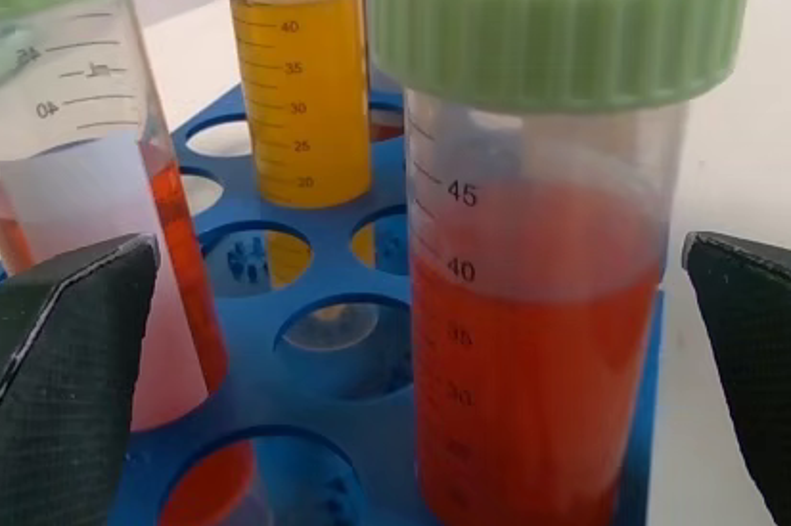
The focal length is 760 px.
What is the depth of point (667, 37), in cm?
6.4
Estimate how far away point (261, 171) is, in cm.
17.9
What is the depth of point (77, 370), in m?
0.074
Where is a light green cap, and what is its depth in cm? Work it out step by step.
Pixel: (516, 0)
Endpoints: (372, 3), (744, 3)
Size in pixels = 744 − 372 = 372 px
Physical size ≈ 3.4 cm
Distance from the camera = focal length × physical size / size in pixels = 760 × 3.4 / 372 = 6.9 cm
